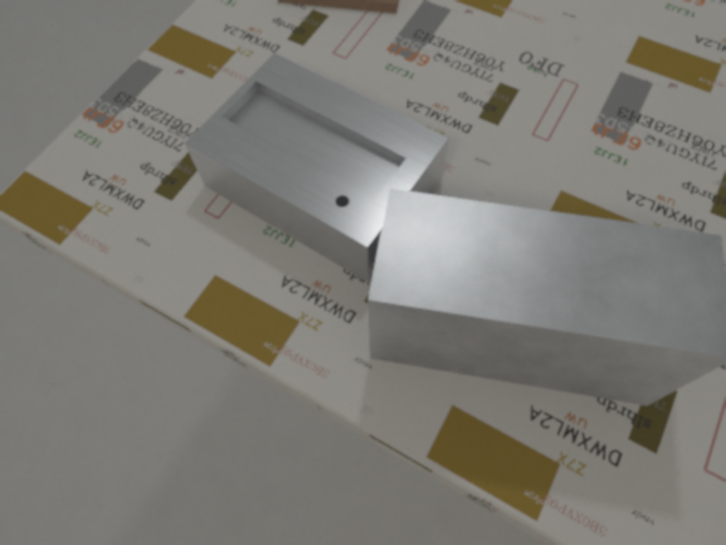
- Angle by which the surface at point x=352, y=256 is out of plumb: 0 deg
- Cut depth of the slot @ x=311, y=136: 0.009m
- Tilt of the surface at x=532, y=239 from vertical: 90 deg
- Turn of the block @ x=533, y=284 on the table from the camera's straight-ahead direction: 77 deg
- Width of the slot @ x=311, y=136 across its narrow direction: 0.043m
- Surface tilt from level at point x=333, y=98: 0 deg
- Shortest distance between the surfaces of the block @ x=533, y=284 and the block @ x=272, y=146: 0.005m
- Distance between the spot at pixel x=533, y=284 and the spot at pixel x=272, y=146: 0.220m
